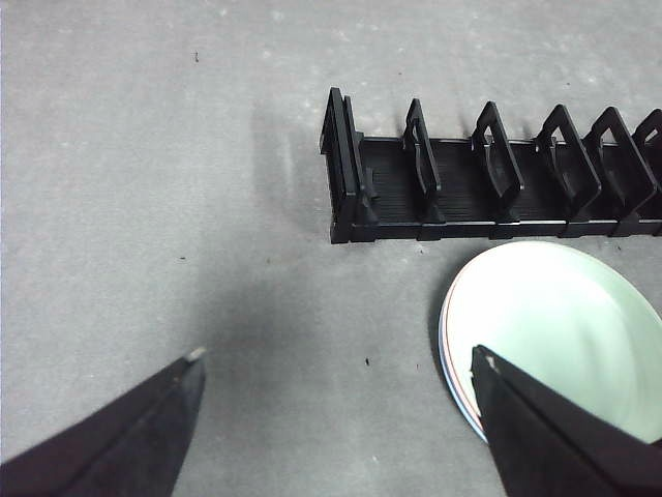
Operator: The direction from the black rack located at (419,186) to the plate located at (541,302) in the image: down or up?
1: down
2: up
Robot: 1
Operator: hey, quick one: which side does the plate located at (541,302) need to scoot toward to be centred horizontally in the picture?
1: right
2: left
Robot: 2
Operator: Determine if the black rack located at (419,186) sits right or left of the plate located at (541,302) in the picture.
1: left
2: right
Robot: 1
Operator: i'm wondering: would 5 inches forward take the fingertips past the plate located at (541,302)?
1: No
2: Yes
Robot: 1
